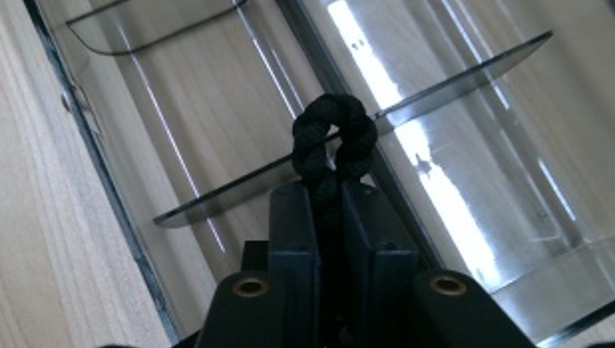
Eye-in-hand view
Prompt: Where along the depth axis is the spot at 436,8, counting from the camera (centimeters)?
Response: 15.4 cm

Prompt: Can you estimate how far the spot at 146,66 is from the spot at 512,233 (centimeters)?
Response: 13.1 cm

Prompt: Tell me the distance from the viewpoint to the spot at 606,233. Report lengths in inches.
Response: 5.7 in

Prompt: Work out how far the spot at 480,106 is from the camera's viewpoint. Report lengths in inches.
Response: 5.9 in

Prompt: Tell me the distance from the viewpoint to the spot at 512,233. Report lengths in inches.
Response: 5.6 in

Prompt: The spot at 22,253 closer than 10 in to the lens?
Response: yes

